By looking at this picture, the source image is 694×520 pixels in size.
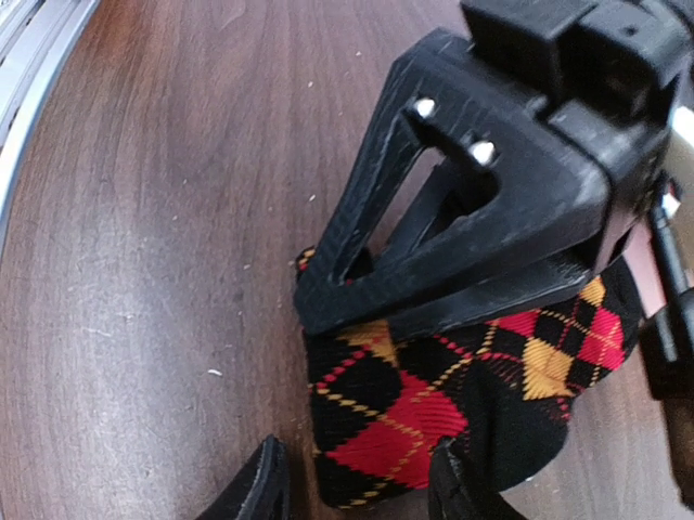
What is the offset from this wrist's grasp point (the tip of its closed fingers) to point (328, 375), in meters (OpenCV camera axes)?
(-0.009, -0.019, 0.015)

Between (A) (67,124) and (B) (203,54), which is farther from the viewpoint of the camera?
(B) (203,54)

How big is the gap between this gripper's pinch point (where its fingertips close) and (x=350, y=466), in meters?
0.008

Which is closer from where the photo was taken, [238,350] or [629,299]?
[238,350]

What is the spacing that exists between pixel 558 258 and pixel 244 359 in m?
0.10

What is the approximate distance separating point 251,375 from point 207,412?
0.73 inches

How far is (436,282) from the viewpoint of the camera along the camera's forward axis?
0.251ft

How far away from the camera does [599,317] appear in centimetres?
15.7

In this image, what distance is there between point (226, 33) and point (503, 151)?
0.588 feet

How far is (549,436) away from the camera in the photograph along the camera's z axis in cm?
10.6

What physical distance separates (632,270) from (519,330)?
0.13 meters

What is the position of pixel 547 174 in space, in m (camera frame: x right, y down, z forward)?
(0.036, -0.015, 0.060)

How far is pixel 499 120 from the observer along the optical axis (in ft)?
0.22

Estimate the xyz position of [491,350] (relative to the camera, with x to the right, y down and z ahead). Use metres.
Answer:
(0.051, 0.034, 0.126)

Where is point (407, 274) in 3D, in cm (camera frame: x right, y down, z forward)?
(1.2, 0.4, 8.1)

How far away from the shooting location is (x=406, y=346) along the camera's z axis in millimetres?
122

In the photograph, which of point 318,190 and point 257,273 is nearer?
point 257,273

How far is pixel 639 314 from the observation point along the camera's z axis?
0.17 m

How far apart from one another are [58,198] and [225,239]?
71mm

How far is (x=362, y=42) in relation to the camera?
0.670 feet

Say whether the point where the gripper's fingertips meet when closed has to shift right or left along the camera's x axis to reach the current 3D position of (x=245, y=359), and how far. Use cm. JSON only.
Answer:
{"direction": "left", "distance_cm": 3.6}

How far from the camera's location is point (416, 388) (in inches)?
4.52

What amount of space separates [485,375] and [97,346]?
13.1 centimetres

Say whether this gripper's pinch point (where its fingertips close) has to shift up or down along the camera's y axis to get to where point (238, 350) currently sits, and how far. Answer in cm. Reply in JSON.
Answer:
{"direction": "up", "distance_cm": 2.5}

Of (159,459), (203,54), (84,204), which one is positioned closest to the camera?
(159,459)

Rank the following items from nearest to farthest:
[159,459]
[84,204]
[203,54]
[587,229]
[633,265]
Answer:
[587,229] < [159,459] < [84,204] < [203,54] < [633,265]

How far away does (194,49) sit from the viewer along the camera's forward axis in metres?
0.16
